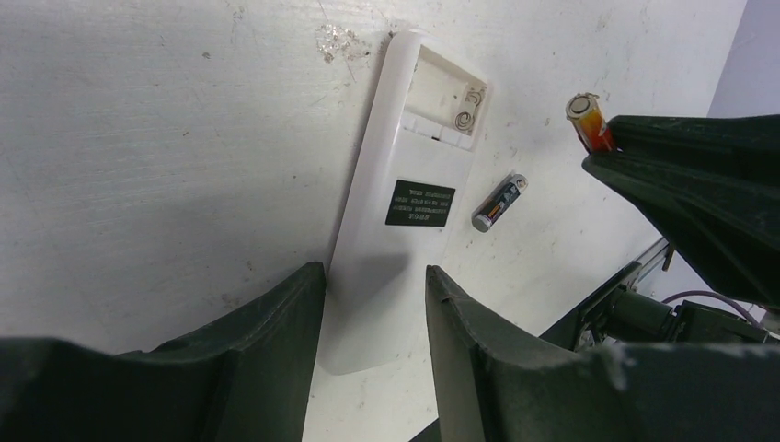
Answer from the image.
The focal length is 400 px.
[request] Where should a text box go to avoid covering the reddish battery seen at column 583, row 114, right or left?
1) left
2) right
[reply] 1
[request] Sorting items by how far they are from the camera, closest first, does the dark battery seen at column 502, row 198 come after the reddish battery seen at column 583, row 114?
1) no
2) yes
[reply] 2
